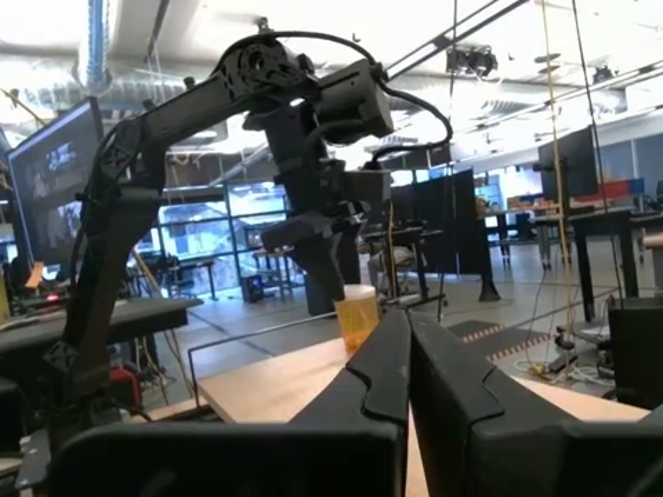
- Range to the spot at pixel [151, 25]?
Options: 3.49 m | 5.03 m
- 3.49 m
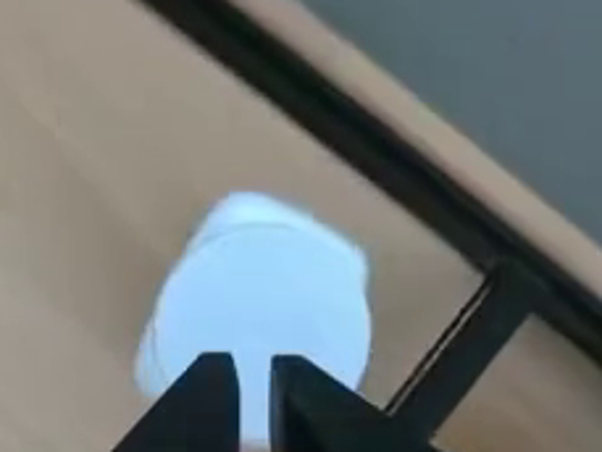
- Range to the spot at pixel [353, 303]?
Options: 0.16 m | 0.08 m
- 0.16 m
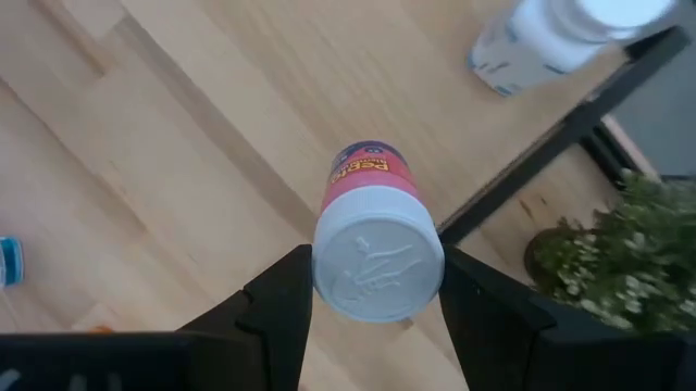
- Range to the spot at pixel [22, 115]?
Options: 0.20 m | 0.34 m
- 0.34 m
